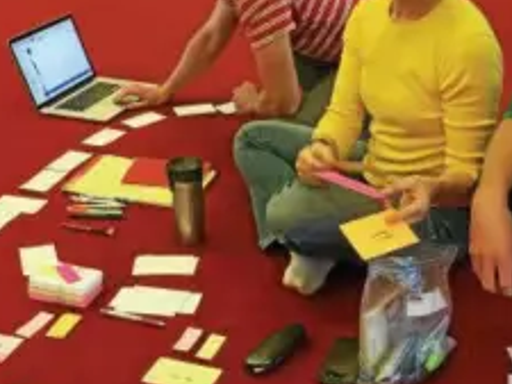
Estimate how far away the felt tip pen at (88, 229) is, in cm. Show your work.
Opposite edges: (62, 226), (115, 231)
Real size parallel to the image plane: about 12.1 cm
Apparent size = sqrt((115 - 62)^2 + (231 - 226)^2) = 53 px
Focal length: about 1060 px
Depth = focal length * real size / apparent size = 1060 * 12.1 / 53 = 242.0 cm
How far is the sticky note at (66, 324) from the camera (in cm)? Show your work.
Opposite edges: (74, 312), (53, 339)
Real size parallel to the image plane: about 6.5 cm
Apparent size = sqrt((74 - 53)^2 + (339 - 312)^2) = 34 px
Depth = focal length * real size / apparent size = 1060 * 6.5 / 34 = 202.6 cm
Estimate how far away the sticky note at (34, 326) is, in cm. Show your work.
Opposite edges: (19, 336), (51, 312)
Real size parallel to the image plane: about 7.7 cm
Apparent size = sqrt((51 - 19)^2 + (336 - 312)^2) = 40 px
Depth = focal length * real size / apparent size = 1060 * 7.7 / 40 = 204.1 cm
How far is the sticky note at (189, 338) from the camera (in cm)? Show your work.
Opposite edges: (197, 327), (179, 352)
Real size parallel to the image plane: about 5.8 cm
Apparent size = sqrt((197 - 179)^2 + (352 - 327)^2) = 31 px
Depth = focal length * real size / apparent size = 1060 * 5.8 / 31 = 198.3 cm
